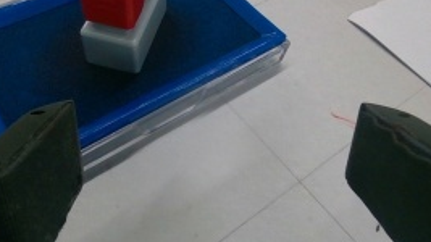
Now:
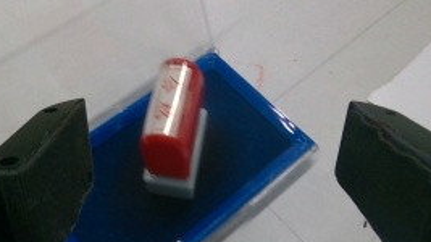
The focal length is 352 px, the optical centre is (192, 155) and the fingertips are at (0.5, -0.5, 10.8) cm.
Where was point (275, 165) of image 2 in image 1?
[238, 52]
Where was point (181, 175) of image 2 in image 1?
[124, 24]
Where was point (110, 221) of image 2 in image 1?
[36, 85]
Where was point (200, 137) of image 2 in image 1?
[155, 4]
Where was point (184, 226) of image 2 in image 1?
[124, 99]
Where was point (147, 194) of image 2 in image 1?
[85, 64]
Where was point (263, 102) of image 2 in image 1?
out of view
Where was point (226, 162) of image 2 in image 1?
[183, 44]
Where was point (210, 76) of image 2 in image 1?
out of view
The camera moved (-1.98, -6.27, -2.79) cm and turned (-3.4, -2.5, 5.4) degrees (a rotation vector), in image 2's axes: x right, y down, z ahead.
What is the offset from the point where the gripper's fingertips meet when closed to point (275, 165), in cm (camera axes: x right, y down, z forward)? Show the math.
In image 1: (238, 52)
Lens distortion: small
Corrected for the turn = (238, 52) rotated by (3.4, 2.5, -5.4) degrees = (244, 23)
Parallax in y = 23 − 165 = -142 px
Pixels from centre = 23 − 155 = -132 px
Depth = (focal length × move down − pixels from centre × move ahead) / parallax = (352 × (-6.27) − (-132) × (-2.79)) / (-142) = (-2207.04 − 368.28) / (-142) = -2575.32 / (-142) = 18.1 cm
Right of the camera = (x − centre x) × depth / focal length = (275 − 192) × 18.1 / 352 = 4.3 cm
Down from the camera = (y − centre y) × depth / focal length = (165 − 155) × 18.1 / 352 = 0.5 cm
Offset = (right, down, depth) − fingertips = (4.3, 0.5, 18.1) − (0.5, -0.5, 10.8) = (3.8, 1.0, 7.3) cm
Between the fingers? no
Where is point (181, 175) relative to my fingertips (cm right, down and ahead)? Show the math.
In image 1: (124, 24)
Lens distortion: small
Corrected for the turn = (124, 24) rotated by (3.4, 2.5, -5.4) degrees = (125, 7)
Parallax in y = 7 − 175 = -168 px
Pixels from centre = 7 − 155 = -148 px
Depth = (focal length × move down − pixels from centre × move ahead) / parallax = (352 × (-6.27) − (-148) × (-2.79)) / (-168) = (-2207.04 − 412.92) / (-168) = -2619.96 / (-168) = 15.6 cm
Right of the camera = (x − centre x) × depth / focal length = (181 − 192) × 15.6 / 352 = -0.5 cm
Down from the camera = (y − centre y) × depth / focal length = (175 − 155) × 15.6 / 352 = 0.9 cm
Offset = (right, down, depth) − fingertips = (-0.5, 0.9, 15.6) − (0.5, -0.5, 10.8) = (-1.0, 1.4, 4.8) cm
Between the fingers? no
